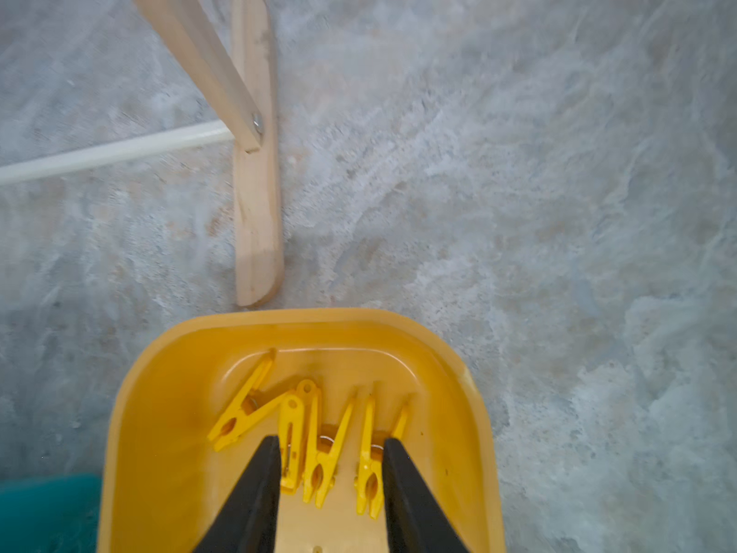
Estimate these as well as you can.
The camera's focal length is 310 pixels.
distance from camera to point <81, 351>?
208 mm
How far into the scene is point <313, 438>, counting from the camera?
173 mm
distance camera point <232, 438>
176 mm
